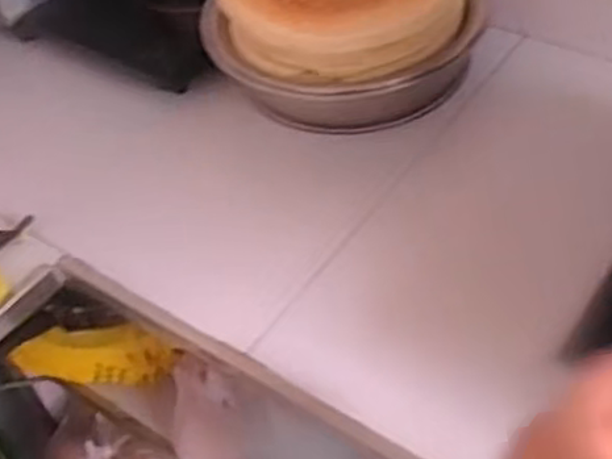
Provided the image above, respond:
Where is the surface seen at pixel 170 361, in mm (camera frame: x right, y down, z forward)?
(-172, 169, 1148)

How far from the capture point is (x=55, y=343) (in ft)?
3.88

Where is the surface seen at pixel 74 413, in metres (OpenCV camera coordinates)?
(-0.383, 0.306, 1.507)

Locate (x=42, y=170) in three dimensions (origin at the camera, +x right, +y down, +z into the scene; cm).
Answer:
(-31.5, -7.6, 106.5)

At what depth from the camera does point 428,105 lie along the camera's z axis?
3.234 feet

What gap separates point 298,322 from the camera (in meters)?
0.87

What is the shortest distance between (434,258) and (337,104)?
20.8 centimetres

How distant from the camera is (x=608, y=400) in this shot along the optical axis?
1.243ft

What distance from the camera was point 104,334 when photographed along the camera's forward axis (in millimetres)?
1162

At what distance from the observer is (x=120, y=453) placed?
4.641 ft

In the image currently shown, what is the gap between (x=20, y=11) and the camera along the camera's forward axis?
1.18 meters

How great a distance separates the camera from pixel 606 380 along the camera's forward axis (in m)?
0.38

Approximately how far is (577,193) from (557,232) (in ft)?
0.15

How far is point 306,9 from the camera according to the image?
905 millimetres
